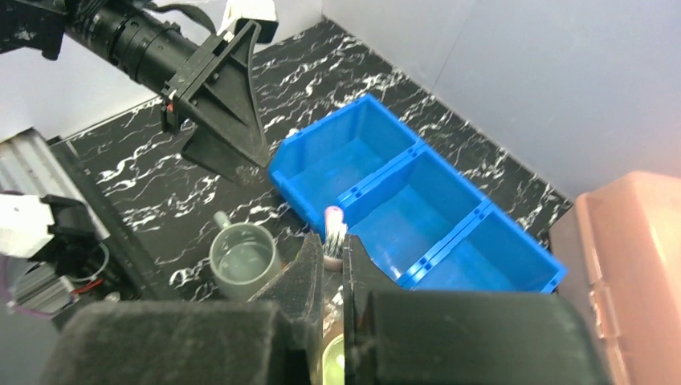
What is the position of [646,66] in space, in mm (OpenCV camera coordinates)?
(475, -201, 536)

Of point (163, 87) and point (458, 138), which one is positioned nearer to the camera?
point (163, 87)

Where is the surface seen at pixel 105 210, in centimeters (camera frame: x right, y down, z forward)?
(-41.7, 2.6, 61.1)

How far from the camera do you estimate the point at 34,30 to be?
9.66 inches

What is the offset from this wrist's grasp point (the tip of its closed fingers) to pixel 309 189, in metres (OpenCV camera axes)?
(-0.053, -0.030, 0.527)

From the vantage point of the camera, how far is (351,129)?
0.712m

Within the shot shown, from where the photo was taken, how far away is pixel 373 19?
86.5 centimetres

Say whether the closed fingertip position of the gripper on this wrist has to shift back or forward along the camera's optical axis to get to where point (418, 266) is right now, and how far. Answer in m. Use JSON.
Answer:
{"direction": "forward", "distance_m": 0.355}

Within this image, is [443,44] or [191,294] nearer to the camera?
[191,294]

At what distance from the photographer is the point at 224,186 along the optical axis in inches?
25.95

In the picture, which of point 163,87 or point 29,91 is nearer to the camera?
point 163,87

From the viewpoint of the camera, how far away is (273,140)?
0.728 m

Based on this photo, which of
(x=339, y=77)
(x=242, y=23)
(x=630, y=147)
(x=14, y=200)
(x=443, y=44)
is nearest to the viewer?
(x=242, y=23)

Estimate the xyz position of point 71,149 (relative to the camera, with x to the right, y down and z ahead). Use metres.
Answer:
(-0.517, -0.089, 0.661)

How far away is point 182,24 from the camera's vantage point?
0.721 m

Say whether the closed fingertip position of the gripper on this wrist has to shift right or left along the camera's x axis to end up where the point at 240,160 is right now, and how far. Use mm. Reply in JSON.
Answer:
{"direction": "left", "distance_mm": 99}

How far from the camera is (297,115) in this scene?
0.770 meters

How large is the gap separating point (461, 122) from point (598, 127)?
10.73 inches

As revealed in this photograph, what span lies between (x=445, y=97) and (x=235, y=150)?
2.235 ft

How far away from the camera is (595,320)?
0.509m

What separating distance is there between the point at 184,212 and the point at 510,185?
659 mm

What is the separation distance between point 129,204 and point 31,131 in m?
0.266

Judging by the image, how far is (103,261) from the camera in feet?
1.769

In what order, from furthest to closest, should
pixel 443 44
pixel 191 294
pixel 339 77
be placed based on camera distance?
pixel 339 77
pixel 443 44
pixel 191 294

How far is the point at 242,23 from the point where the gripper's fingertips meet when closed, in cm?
26.7

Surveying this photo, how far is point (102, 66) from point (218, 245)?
467mm

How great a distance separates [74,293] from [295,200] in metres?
0.368
